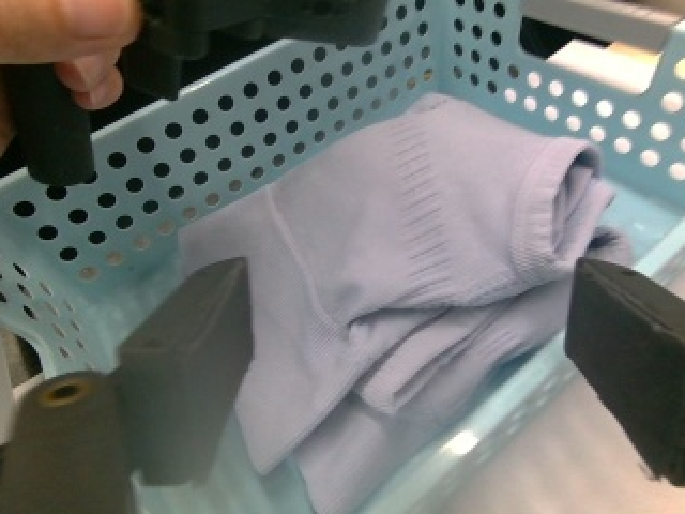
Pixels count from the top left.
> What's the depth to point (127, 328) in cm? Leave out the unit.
25.0
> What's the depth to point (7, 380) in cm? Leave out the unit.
14.4
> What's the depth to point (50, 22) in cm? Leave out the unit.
11.2
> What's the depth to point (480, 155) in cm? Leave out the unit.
18.8
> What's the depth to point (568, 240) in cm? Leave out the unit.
16.9
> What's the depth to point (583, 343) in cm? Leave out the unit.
8.9
